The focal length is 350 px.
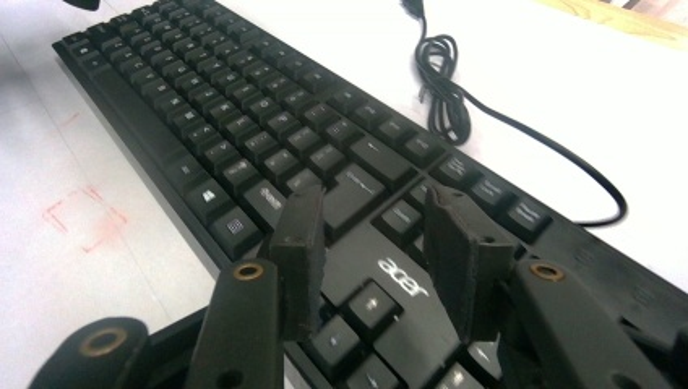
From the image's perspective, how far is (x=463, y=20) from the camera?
311 millimetres

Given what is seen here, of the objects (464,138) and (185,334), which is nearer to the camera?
(185,334)

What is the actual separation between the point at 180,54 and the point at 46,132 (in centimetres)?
10.1

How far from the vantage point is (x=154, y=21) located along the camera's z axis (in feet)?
0.910

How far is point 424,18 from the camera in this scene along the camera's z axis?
305mm

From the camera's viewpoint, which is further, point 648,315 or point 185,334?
point 648,315

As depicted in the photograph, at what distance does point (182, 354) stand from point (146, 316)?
0.109 m

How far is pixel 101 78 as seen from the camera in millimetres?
236

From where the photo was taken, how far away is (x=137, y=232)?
181 mm

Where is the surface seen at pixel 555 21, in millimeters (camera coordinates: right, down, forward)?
(189, -153, 311)

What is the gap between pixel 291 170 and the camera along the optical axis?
0.178 meters

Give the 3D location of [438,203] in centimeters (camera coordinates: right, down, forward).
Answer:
(2.5, 0.3, 9.2)

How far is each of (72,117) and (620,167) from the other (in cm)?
35.0

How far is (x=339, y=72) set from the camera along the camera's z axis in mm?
264

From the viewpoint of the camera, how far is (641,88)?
0.251 meters

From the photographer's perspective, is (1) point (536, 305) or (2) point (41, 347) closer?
(1) point (536, 305)

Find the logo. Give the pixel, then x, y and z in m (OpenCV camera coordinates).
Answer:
(398, 273), at (0.023, 0.033, 0.146)

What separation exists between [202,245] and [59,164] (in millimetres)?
126
